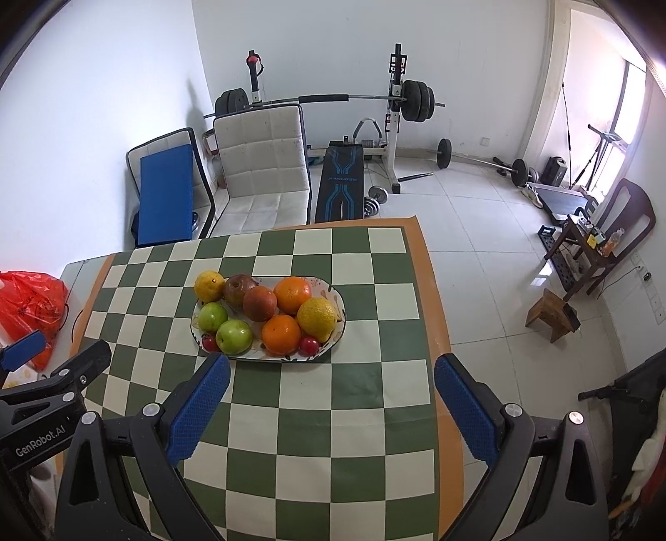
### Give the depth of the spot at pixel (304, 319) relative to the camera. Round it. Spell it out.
thirty-seven centimetres

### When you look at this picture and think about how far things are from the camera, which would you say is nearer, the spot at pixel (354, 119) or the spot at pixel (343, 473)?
the spot at pixel (343, 473)

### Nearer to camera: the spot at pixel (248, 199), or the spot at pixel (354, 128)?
the spot at pixel (248, 199)

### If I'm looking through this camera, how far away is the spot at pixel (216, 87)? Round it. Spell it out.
one hundred fifty centimetres

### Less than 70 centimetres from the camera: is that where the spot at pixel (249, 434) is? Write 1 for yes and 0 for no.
1

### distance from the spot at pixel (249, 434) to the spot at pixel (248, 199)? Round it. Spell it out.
one hundred five centimetres

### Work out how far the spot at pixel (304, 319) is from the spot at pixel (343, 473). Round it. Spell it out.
twenty-four centimetres

